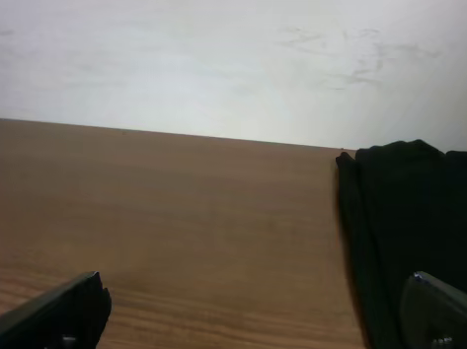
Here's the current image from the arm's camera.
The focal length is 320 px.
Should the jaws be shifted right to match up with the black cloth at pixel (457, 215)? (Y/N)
Y
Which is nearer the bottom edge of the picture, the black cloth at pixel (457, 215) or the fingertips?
the fingertips
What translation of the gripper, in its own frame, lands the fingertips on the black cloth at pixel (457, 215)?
right 26.2 cm, down 15.2 cm, forward 28.1 cm
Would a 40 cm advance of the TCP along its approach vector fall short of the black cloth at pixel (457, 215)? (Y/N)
N
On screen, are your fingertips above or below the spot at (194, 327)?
above
